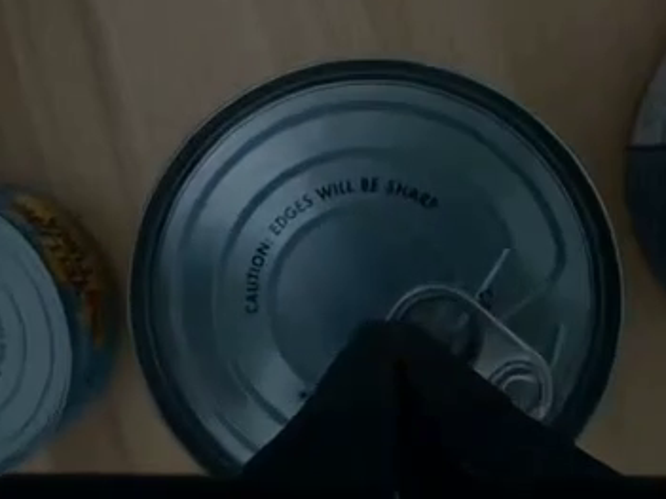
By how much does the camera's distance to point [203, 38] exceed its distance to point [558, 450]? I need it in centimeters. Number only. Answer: 11.9
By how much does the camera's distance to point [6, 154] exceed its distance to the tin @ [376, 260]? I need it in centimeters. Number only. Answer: 7.5
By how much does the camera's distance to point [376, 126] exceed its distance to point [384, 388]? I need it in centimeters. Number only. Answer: 3.5
